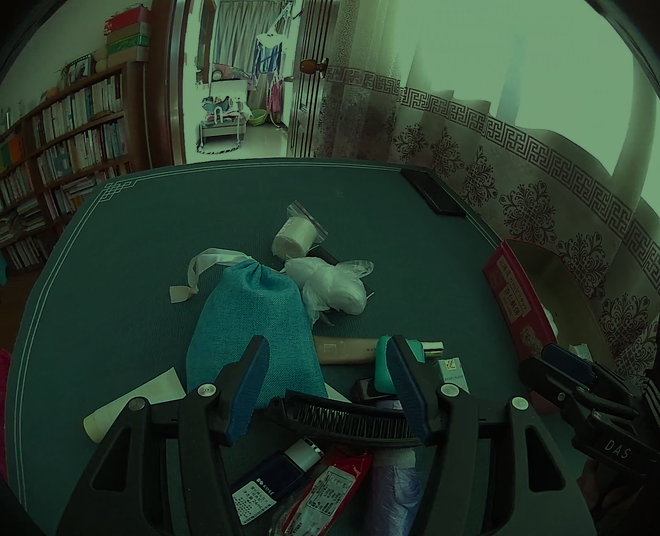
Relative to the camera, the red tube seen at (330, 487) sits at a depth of 11.7 centimeters.
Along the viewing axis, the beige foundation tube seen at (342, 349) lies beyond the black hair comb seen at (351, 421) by 6.8 centimeters.
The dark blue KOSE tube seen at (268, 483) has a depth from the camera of 11.6 centimeters.
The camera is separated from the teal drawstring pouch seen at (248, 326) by 16.5 centimeters.
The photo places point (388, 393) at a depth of 16.7 centimeters.
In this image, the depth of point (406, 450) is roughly 13.4 centimeters.
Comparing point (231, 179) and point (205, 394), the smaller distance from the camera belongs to point (205, 394).
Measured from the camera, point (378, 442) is 12.7 centimeters away.
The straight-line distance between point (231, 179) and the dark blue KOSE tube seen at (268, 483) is 41.7 centimeters.
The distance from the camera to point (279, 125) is 363.8 centimeters.
